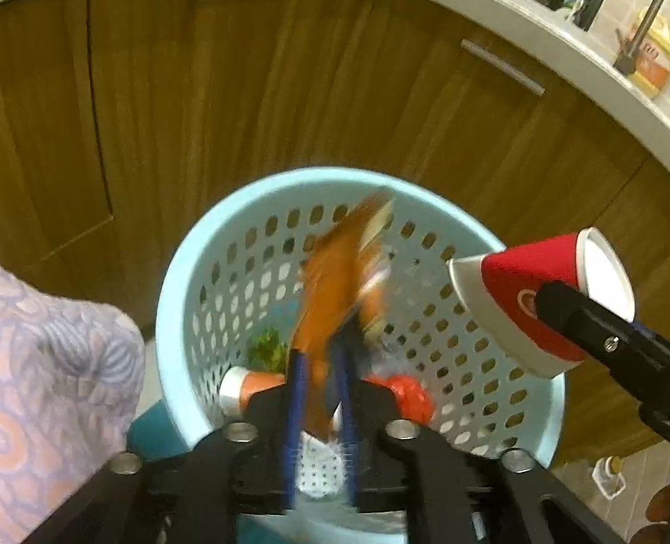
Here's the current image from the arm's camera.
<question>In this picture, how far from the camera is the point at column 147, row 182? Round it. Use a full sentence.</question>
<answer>In camera coordinates, the point at column 147, row 182 has a depth of 48 cm.</answer>
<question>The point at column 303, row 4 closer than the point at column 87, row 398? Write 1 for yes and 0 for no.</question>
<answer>0</answer>
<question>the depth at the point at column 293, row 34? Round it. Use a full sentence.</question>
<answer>In this image, the depth of the point at column 293, row 34 is roughly 48 cm.</answer>
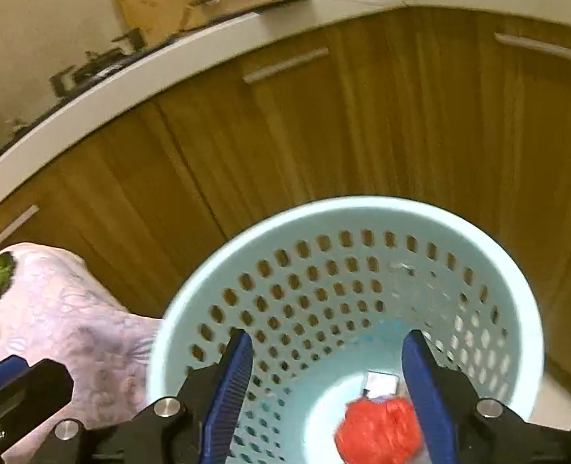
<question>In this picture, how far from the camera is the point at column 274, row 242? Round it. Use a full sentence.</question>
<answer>In camera coordinates, the point at column 274, row 242 has a depth of 32 cm.</answer>
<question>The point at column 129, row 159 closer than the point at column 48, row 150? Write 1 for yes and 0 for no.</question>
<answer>0</answer>
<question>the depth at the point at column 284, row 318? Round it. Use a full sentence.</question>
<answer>In this image, the depth of the point at column 284, row 318 is roughly 36 cm.</answer>
